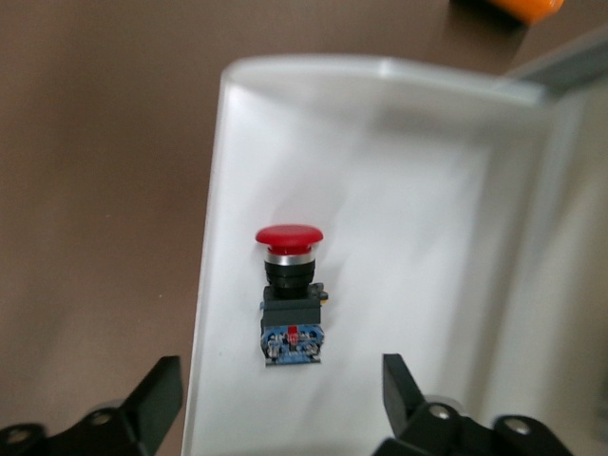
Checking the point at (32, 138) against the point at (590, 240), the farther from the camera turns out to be the point at (32, 138).
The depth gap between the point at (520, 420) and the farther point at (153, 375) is 3.4 cm.
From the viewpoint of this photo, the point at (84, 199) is 35.5 cm away.
